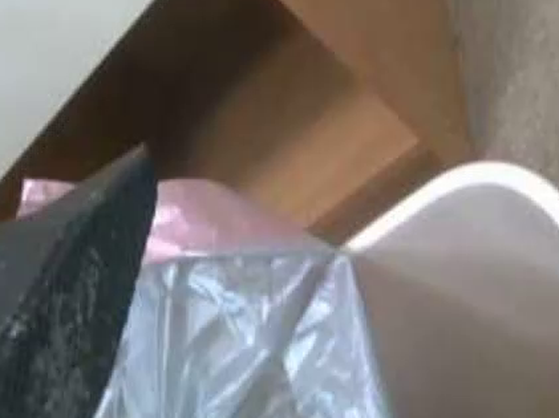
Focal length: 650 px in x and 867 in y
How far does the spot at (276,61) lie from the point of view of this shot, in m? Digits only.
0.720

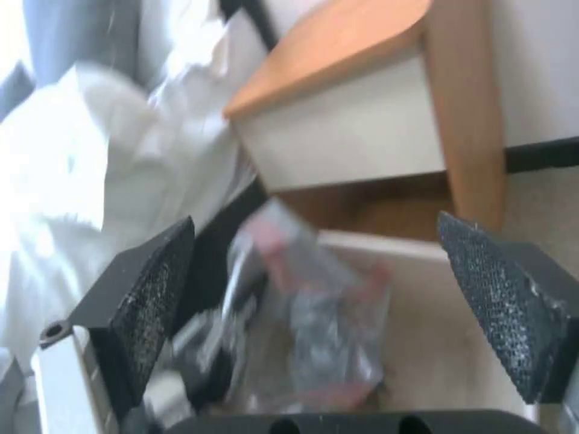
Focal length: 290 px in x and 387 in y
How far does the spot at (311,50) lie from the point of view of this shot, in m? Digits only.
0.509

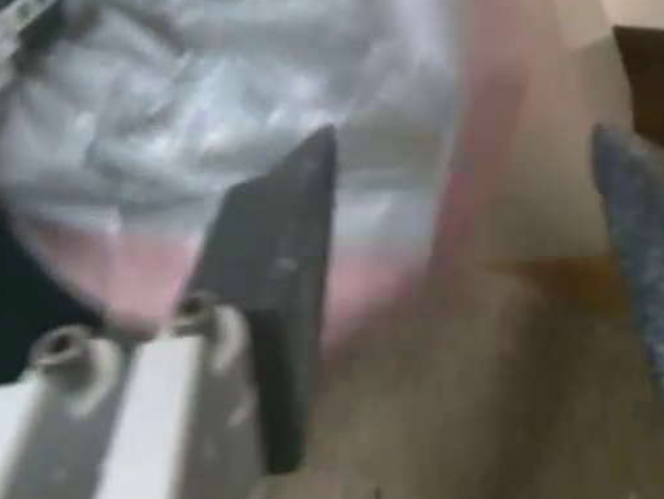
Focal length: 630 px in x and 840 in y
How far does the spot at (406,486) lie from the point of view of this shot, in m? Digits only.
0.650

